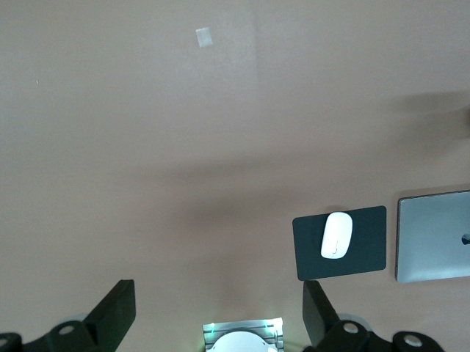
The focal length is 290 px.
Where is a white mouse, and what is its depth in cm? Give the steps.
Location: (338, 227)
Edge pixels: (323, 233), (350, 238)
Size in pixels = sqrt((350 - 323)**2 + (238 - 233)**2) = 27 px
Physical size ~ 5.8 cm
Depth = focal length * physical size / size in pixels = 290 * 5.8 / 27 = 62.3 cm
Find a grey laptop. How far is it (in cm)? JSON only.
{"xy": [433, 252], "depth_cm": 64.1}
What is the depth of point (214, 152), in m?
0.578
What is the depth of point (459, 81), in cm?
54.2
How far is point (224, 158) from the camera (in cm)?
58.2
